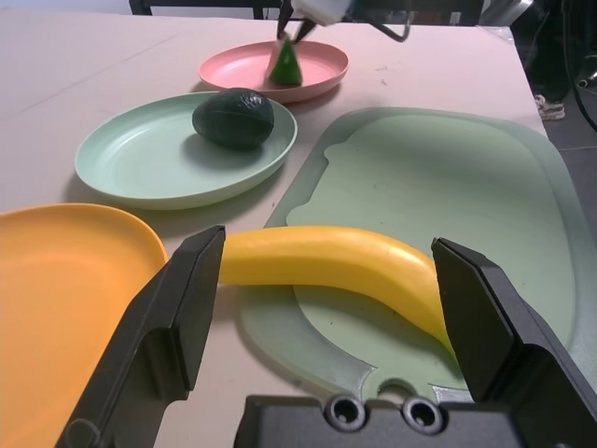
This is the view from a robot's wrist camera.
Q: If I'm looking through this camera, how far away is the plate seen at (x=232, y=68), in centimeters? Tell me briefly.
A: The z-distance from the camera to the plate seen at (x=232, y=68) is 50.2 cm.
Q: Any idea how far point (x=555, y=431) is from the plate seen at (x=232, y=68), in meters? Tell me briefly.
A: The actual distance between point (x=555, y=431) and the plate seen at (x=232, y=68) is close to 0.520 m.
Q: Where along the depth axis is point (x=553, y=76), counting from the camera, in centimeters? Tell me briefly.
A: The depth of point (x=553, y=76) is 193.4 cm.
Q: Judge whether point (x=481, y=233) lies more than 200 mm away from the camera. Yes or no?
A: Yes
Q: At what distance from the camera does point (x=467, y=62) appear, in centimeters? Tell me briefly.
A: The camera is separated from point (x=467, y=62) by 50.1 cm.
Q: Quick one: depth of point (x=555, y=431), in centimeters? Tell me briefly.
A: From where the picture was taken, point (x=555, y=431) is about 7.2 cm away.
